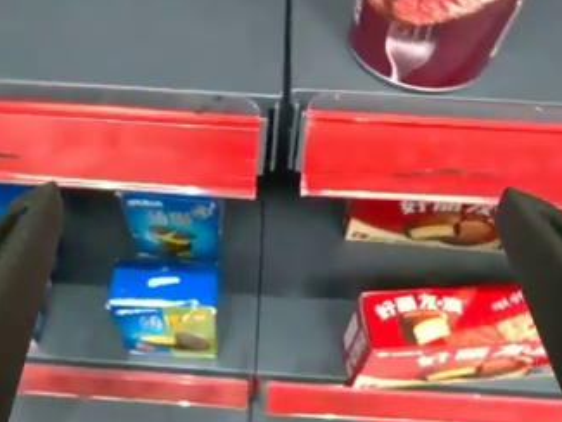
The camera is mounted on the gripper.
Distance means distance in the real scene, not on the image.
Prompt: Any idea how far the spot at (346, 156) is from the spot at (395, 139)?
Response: 2.2 centimetres

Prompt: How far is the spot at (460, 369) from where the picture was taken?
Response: 53.8 centimetres

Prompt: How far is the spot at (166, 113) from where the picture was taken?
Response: 24.5 centimetres

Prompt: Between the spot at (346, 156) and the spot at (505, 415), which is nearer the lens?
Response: the spot at (346, 156)

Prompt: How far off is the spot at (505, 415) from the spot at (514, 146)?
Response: 43.6 centimetres

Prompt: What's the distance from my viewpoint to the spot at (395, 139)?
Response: 24.7 centimetres

